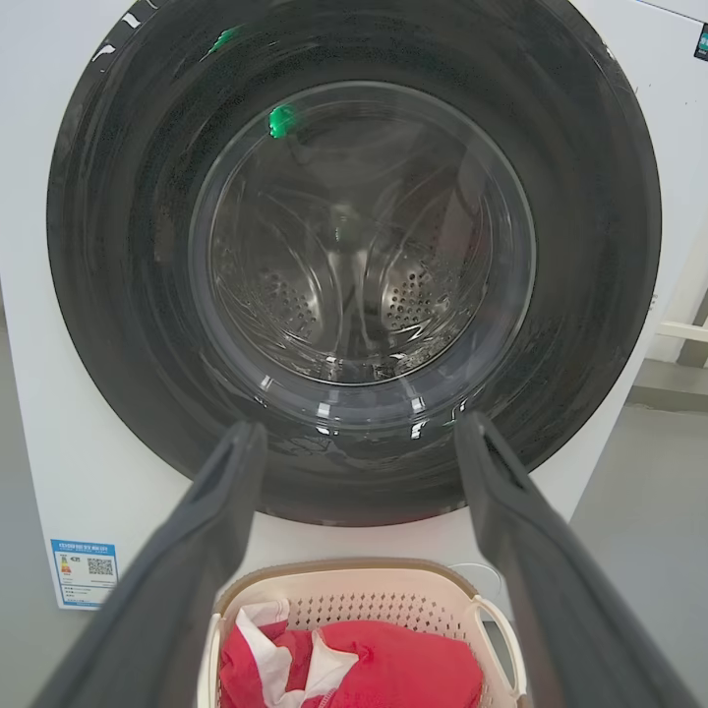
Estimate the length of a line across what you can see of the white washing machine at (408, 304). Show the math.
Real span ~ 56.0 cm
Edges: (5, 304), (665, 304)
Span in pixels = 665 - 5 = 660 px
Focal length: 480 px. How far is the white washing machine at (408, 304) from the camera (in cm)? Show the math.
Depth = focal length * real span / span in pixels = 480 * 56.0 / 660 = 40.7 cm
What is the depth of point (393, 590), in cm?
51.8
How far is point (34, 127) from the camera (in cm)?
31.6
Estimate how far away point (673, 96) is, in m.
0.359
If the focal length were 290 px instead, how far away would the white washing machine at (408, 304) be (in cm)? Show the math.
Depth = focal length * real span / span in pixels = 290 * 56.0 / 660 = 24.6 cm
